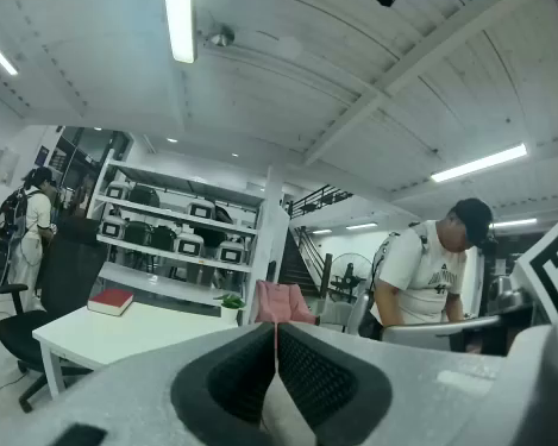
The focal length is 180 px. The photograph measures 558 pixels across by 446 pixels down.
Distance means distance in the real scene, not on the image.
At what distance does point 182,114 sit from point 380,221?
5616 mm

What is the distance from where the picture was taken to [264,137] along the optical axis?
2.729 m

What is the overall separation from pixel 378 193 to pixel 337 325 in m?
2.767

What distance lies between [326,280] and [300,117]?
14.123 feet

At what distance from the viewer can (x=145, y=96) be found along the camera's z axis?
1888mm

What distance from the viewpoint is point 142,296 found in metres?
2.009

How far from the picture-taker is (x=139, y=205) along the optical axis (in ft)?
5.336

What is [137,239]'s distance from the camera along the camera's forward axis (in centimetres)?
171.8

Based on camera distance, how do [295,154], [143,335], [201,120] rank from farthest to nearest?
[295,154], [201,120], [143,335]

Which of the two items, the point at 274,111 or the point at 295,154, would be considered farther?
the point at 295,154

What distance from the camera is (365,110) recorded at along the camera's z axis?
160.7cm

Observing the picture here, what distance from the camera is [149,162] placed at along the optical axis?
641.9 centimetres

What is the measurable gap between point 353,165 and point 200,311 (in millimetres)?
3399

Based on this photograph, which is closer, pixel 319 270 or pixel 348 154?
pixel 348 154

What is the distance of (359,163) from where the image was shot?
2.880 metres

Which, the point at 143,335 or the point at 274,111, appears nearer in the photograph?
the point at 143,335

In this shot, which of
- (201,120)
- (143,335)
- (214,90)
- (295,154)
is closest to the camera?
(143,335)

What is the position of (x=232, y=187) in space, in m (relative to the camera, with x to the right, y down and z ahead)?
(-0.534, -0.417, 2.032)

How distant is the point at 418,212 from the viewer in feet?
12.847

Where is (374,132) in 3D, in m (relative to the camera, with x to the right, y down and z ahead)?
(1.252, -1.209, 2.115)

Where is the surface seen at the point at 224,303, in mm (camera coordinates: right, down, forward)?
(-319, 470, 960)

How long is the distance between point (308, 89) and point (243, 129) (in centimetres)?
121.9

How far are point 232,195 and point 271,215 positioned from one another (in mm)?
695
